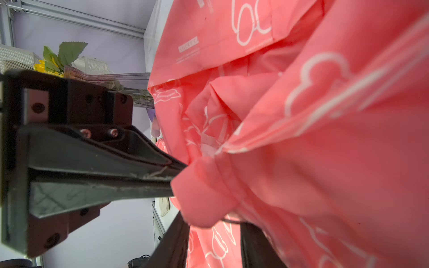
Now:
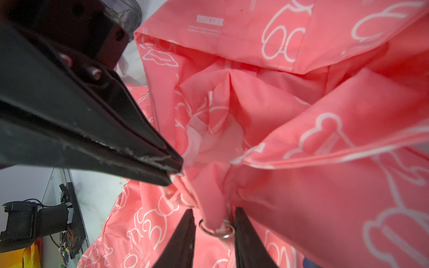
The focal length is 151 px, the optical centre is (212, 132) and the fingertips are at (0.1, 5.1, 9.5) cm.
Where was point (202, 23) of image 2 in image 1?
[184, 51]
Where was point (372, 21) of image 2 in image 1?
out of view
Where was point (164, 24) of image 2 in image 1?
[161, 70]
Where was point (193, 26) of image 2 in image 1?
[179, 58]
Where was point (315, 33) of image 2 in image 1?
out of view
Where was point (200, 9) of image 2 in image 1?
[178, 41]
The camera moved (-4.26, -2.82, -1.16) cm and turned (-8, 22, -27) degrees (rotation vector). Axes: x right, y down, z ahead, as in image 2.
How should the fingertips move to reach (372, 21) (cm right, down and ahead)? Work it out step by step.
Match in image 1: out of view, so can't triangulate
Estimated depth ≈ 9.1 cm
Right of the camera ≈ 9.8 cm
Down from the camera ≈ -6.3 cm
From the fingertips = (right, down, depth) − fingertips = (9.8, -6.3, 9.1) − (0.1, 5.1, 9.5) = (9.7, -11.4, -0.4) cm
Would the fingertips close on that exact spot? no
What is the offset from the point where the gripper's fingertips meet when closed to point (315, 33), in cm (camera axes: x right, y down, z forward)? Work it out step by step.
Match in image 1: out of view, so can't triangulate
Estimated depth ≈ 10.9 cm
Right of the camera ≈ 7.5 cm
Down from the camera ≈ -6.7 cm
From the fingertips = (right, down, depth) − fingertips = (7.5, -6.7, 10.9) − (0.1, 5.1, 9.5) = (7.4, -11.8, 1.4) cm
Would the fingertips close on that exact spot? no
